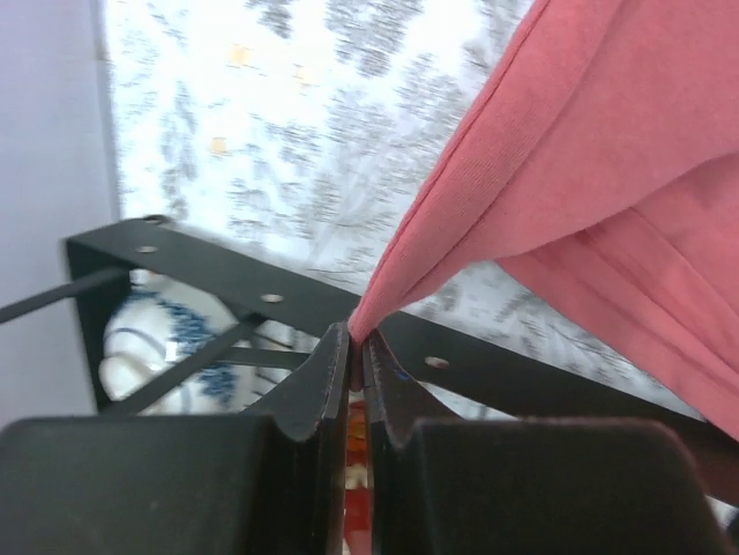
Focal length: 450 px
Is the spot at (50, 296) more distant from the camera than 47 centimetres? No
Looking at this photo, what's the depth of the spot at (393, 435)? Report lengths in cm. 6.4
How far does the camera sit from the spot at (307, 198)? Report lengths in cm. 27.8
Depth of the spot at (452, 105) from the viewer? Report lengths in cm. 22.1
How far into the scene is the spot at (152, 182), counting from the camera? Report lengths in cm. 33.2
